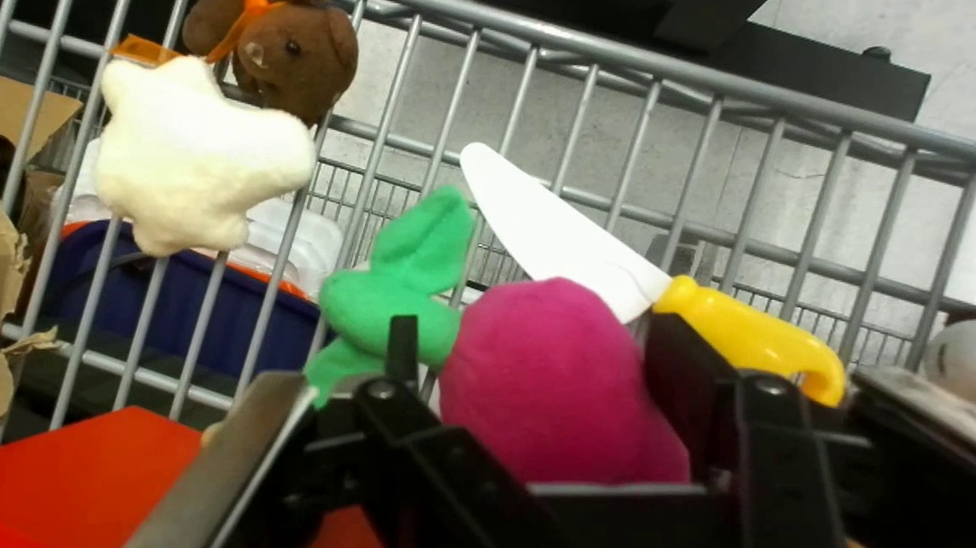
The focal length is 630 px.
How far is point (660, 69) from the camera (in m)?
0.196
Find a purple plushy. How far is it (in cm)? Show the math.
Pixel: (544, 393)
Endpoints: (440, 385), (643, 380)
Apparent size = √((643 − 440)² + (385 − 380)²) = 203 px
Physical size ≈ 5.6 cm
Depth = focal length × physical size ÷ apparent size = 630 × 5.6 ÷ 203 = 17.4 cm
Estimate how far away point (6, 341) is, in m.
0.229
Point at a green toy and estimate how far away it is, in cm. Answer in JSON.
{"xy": [419, 253], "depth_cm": 19.6}
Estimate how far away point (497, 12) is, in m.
0.201
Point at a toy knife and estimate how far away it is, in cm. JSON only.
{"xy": [555, 243], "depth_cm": 19.8}
